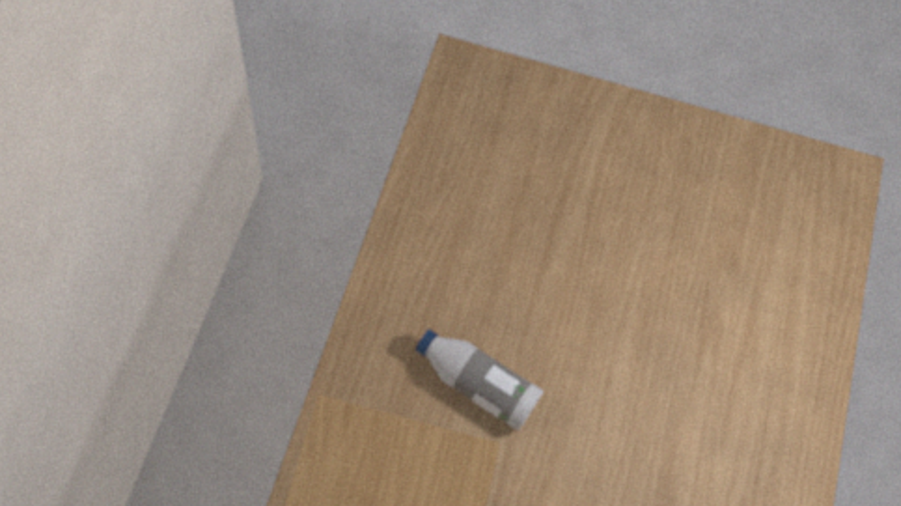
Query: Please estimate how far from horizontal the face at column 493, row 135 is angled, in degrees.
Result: About 0°
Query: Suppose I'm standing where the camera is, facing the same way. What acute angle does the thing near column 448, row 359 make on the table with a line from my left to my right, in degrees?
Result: About 33°
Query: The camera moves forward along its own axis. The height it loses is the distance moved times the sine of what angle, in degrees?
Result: About 66°
